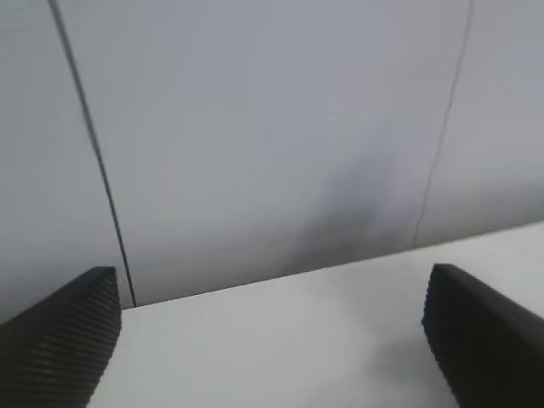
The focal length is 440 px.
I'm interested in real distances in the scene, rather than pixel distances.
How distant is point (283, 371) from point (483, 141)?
0.378 meters

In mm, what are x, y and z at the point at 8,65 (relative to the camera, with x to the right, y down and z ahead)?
(-207, -98, 341)

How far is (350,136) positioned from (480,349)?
0.407 meters

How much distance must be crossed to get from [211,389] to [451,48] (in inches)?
16.30

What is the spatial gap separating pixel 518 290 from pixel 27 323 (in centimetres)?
52.2

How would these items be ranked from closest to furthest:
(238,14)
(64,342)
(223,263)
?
(64,342) → (238,14) → (223,263)

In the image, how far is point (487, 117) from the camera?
1.774 ft

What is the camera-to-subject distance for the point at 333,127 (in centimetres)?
47.5

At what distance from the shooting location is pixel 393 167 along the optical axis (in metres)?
0.536

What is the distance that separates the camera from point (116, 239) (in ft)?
1.511

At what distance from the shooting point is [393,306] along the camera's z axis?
470mm

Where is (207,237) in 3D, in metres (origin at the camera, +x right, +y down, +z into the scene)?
(-0.080, 0.051, 0.502)

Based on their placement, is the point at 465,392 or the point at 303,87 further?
the point at 303,87

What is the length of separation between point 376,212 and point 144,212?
29.1cm

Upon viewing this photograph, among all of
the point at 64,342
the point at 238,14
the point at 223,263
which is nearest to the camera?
the point at 64,342

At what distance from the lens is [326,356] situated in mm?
417

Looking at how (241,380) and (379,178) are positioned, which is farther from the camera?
(379,178)

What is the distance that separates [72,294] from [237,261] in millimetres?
444

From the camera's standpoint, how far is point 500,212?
652 millimetres

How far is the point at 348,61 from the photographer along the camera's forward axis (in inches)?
17.18

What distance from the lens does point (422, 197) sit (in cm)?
58.4

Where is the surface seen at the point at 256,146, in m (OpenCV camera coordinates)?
(-0.022, -0.048, 0.455)

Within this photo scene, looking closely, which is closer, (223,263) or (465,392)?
(465,392)
